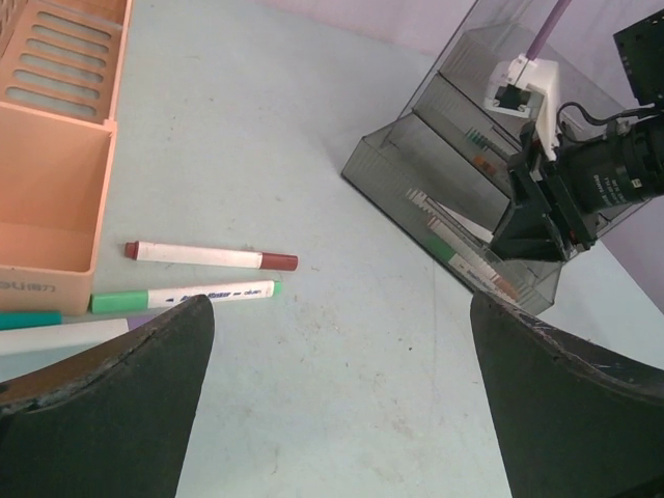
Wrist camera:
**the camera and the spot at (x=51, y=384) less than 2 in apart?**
Nope.

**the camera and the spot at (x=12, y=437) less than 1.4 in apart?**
Nope.

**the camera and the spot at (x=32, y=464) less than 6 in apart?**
Yep.

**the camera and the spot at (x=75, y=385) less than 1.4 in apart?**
Nope.

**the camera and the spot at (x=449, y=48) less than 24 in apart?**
Yep.

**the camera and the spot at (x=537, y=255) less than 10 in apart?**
Nope.

